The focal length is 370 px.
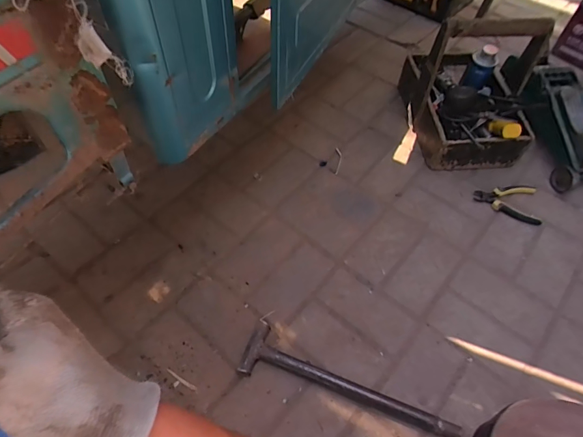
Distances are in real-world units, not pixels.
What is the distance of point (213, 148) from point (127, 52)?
1.605 ft

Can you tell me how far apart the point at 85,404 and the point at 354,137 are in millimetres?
877

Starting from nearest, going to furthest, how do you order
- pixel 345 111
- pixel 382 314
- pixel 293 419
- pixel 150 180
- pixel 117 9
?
pixel 117 9
pixel 293 419
pixel 382 314
pixel 150 180
pixel 345 111

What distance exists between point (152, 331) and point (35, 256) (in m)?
0.32

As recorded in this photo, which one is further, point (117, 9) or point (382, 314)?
point (382, 314)

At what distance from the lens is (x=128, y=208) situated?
2.774ft

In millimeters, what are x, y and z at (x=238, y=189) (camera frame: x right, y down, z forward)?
(-128, -69, 893)

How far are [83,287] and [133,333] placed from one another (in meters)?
0.15

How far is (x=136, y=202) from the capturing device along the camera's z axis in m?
0.85

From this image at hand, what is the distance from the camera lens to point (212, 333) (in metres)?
0.70

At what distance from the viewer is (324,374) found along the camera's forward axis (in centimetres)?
64.5

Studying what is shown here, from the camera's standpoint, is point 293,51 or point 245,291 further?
point 245,291

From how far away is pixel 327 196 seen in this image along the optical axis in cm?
88.4

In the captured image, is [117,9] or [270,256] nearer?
[117,9]

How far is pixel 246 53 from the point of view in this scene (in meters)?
0.74

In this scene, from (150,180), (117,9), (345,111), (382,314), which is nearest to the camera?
(117,9)

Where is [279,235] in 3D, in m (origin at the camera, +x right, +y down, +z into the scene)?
(-0.026, 0.038, 0.814)

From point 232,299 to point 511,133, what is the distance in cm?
67.6

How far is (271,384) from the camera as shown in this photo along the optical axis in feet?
2.14

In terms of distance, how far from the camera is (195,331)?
703 millimetres

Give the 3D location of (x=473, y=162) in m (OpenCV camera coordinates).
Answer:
(0.429, -0.131, 0.893)

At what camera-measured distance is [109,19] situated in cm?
43.5

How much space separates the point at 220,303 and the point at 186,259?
0.409ft
